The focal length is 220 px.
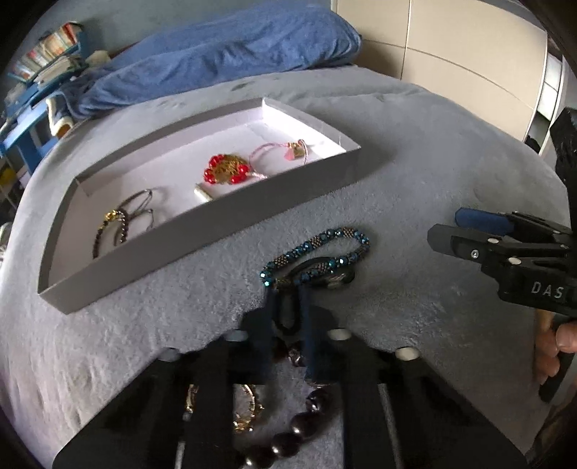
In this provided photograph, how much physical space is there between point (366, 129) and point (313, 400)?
12.56 inches

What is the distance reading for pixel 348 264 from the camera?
13.6cm

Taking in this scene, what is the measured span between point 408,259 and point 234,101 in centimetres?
42.5

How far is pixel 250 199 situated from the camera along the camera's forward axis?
14.1 cm

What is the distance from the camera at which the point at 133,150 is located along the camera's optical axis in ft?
0.71

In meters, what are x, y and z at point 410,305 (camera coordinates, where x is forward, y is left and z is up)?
(0.118, -0.075, -0.041)

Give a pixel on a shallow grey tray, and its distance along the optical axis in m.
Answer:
(230, 220), 0.145 m

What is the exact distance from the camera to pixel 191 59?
57.0cm

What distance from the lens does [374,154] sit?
0.23 meters

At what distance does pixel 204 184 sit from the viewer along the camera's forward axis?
194 millimetres

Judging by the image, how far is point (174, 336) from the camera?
11.0cm

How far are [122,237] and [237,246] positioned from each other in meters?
0.10

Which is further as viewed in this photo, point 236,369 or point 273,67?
point 273,67

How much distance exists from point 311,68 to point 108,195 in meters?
0.87

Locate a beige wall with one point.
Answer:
[450,39]

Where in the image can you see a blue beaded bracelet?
(317, 257)

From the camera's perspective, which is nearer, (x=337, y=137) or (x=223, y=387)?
(x=223, y=387)

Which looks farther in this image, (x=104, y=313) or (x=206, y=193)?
(x=206, y=193)

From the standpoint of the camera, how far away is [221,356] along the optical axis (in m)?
0.07

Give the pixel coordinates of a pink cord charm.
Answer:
(288, 153)

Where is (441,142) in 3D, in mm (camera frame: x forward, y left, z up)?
(270, -246, 154)
